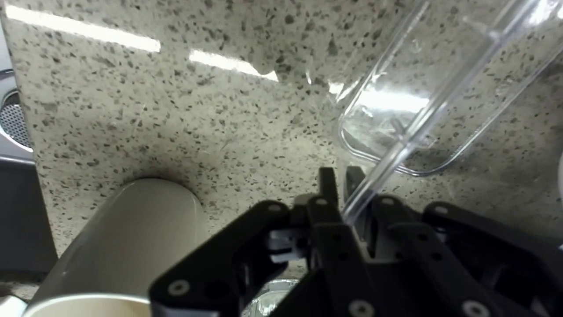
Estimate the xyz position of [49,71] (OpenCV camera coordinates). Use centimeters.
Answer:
(-12.7, -4.8, 17.6)

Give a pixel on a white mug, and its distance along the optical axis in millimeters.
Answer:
[140, 233], 179 millimeters

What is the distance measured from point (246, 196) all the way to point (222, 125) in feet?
0.21

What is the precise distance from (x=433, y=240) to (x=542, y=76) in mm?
161

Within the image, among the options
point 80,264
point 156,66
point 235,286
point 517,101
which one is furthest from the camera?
point 517,101

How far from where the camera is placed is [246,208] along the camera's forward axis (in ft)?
0.82

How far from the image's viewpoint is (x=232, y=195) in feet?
0.79

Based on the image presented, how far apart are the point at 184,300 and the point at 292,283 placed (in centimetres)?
24.4

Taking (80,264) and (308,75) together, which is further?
(308,75)

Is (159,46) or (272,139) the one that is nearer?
(159,46)

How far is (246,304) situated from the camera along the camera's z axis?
0.297 ft

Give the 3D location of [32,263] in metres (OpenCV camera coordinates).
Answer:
(-0.240, 0.099, 0.308)

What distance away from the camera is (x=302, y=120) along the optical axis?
205 mm

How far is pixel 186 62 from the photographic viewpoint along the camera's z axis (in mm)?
178

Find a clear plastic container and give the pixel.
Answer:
(441, 103)

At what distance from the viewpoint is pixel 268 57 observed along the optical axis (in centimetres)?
17.9

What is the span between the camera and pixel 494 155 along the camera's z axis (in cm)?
22.6

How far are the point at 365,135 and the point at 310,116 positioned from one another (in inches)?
1.59

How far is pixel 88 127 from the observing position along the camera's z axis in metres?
0.20
